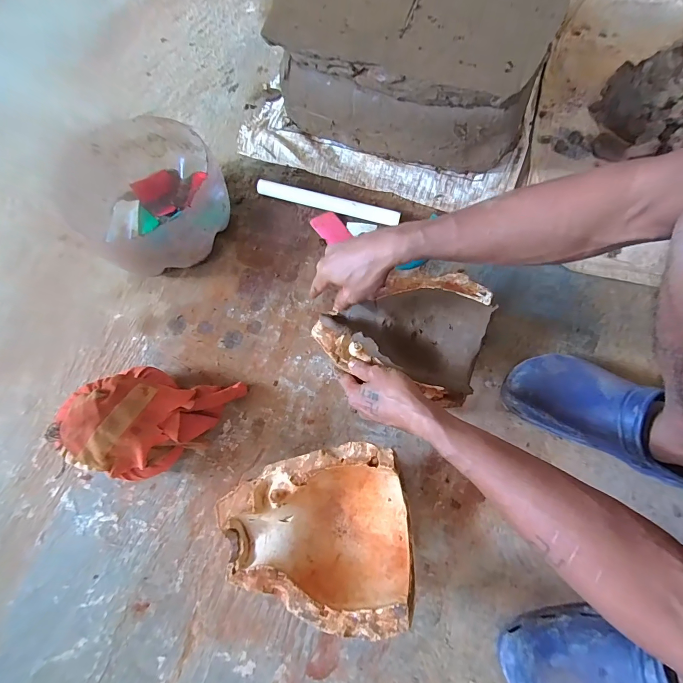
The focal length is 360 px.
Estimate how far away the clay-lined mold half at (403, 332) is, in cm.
50.3
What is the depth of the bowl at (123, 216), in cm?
60.0
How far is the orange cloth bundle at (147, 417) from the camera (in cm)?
47.7
